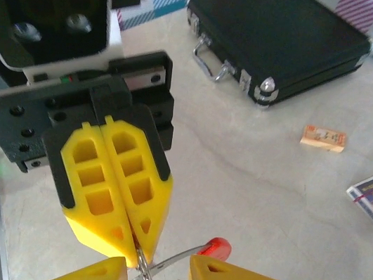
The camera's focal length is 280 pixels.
[request] Looking at the picture, what's the actual width of the small tan block near (323,137)? Tell me briefly.
[reply] Just about 3.2 cm.
[request] What's the camera's distance to the small tan block near (323,137)? Tell me briefly.
[reply] Around 42.5 cm.
